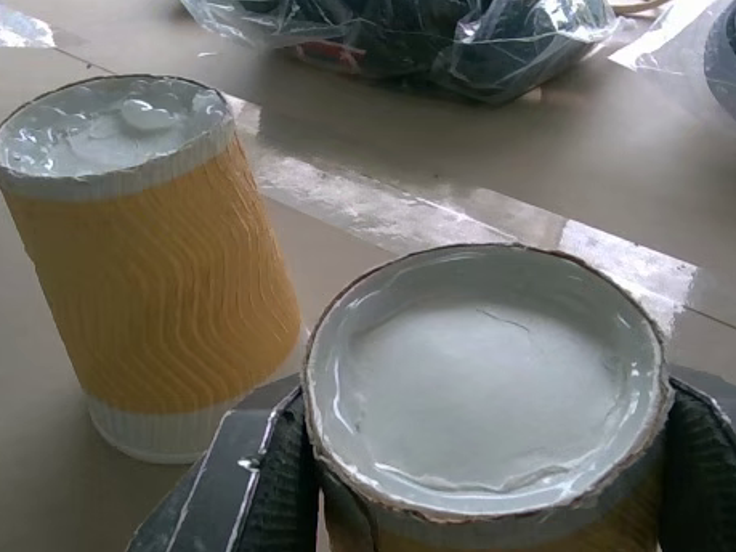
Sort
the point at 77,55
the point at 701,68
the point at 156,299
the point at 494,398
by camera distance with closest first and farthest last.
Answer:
the point at 494,398, the point at 156,299, the point at 701,68, the point at 77,55

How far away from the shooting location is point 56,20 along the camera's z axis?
1.509 ft

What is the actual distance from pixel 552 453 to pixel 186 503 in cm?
4.3

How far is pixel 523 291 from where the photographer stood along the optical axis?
101mm

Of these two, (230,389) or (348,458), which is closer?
(348,458)

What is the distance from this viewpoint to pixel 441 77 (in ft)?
1.083

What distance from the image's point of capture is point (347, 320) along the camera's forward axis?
9.9 cm

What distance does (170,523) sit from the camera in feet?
0.215

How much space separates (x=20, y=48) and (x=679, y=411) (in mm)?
459

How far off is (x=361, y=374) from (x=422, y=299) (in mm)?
18

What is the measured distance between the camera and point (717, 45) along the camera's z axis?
282mm

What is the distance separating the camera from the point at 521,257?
10.3 cm

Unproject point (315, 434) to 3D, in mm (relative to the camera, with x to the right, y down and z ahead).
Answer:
(-7, 21, 83)

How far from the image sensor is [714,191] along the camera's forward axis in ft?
0.809

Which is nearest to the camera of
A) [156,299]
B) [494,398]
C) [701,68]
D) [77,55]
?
[494,398]

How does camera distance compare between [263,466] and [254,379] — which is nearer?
[263,466]

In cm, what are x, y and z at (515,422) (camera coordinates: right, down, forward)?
(2.0, 1.9, 8.1)

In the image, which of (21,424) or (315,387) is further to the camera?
(21,424)

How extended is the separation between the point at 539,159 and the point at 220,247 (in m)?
0.168

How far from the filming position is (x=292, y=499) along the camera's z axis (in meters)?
0.081

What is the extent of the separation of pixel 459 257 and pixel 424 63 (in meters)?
0.250

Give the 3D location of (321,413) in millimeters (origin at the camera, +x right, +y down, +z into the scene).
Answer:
(-6, 19, 86)

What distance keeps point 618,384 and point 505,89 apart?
10.28 inches
